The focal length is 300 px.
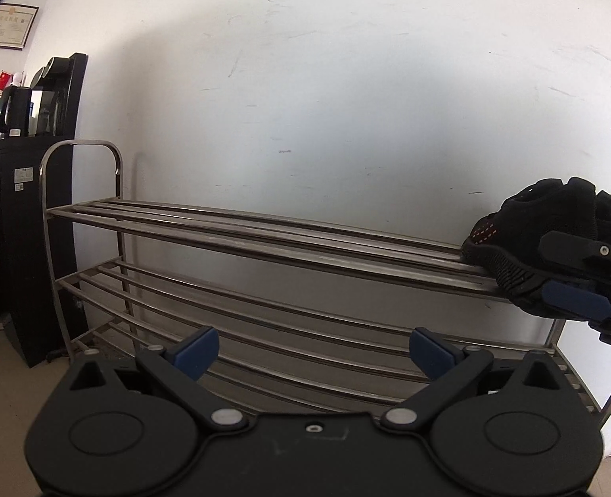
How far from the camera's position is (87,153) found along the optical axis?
68.3 cm

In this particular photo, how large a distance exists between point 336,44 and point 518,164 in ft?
1.262

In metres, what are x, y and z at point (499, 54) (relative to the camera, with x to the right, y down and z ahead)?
(0.337, -0.349, 0.359)

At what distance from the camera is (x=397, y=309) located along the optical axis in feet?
1.698

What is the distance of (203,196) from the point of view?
0.593 metres

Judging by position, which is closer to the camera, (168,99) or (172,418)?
(172,418)

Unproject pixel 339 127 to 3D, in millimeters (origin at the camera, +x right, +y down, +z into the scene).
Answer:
(56, -208, 481)

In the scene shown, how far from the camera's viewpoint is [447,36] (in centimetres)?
38.4

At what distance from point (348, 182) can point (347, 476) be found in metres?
0.482

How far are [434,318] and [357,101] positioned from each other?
0.407m

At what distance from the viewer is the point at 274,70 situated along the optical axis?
498mm

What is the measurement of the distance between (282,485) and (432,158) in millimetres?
492

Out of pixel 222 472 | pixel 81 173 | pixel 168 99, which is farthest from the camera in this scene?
pixel 81 173

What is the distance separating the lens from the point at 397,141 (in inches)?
17.86

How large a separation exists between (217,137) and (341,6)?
0.365m

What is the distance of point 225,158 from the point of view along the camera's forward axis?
1.846 feet

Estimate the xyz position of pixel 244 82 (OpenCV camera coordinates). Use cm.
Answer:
(-12.2, -33.2, 52.2)

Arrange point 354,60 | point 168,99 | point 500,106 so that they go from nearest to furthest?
1. point 500,106
2. point 354,60
3. point 168,99

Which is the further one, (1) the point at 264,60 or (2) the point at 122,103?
(2) the point at 122,103

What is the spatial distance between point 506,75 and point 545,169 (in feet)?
0.581

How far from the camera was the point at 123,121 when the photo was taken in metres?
0.640

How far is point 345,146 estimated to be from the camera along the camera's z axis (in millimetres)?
483

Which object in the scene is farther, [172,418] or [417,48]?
[417,48]
